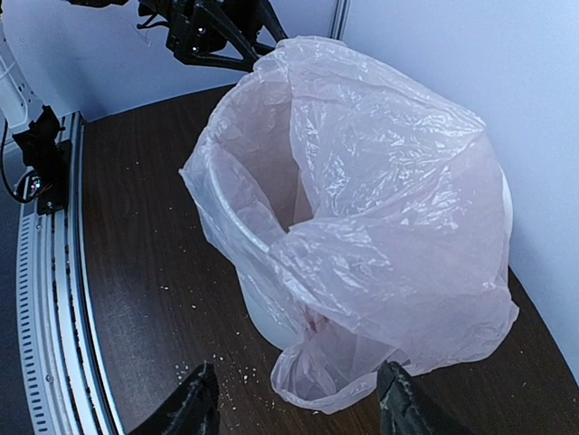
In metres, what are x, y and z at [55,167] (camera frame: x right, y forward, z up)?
(-0.461, 0.464, 0.094)

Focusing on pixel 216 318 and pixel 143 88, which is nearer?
pixel 216 318

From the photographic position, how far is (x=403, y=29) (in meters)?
0.574

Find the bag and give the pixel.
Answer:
(380, 181)

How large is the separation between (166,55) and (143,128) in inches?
7.87

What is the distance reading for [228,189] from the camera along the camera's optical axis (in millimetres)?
162

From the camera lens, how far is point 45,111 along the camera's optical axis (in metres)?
0.392

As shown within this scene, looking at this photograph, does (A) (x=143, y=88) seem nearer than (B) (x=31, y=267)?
No

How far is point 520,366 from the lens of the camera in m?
0.382

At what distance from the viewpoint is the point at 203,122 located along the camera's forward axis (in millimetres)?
622

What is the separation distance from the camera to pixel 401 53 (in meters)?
0.614

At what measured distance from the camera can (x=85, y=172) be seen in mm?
512

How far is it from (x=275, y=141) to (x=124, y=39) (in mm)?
581

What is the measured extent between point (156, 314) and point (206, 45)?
345 millimetres

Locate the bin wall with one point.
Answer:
(261,315)

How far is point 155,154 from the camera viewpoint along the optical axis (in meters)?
0.554

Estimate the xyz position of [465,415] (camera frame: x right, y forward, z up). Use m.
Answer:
(0.253, 0.337, -0.294)

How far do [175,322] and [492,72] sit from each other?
65.7 cm
